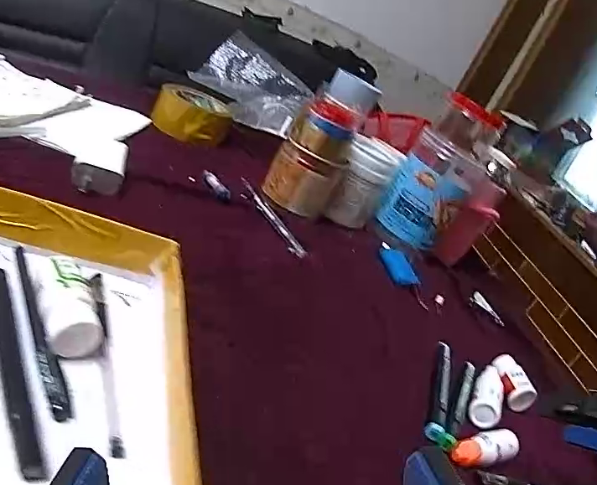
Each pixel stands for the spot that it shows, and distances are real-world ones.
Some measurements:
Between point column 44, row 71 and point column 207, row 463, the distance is 25 inches.
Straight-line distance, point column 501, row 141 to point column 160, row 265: 55 inches.
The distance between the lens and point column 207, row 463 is 10 inches.
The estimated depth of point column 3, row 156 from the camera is 16 inches.
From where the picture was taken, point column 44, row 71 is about 26 inches away.
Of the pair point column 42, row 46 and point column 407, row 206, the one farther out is point column 42, row 46.
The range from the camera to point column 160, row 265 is 14 inches.
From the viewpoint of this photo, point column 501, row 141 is 59 inches away.
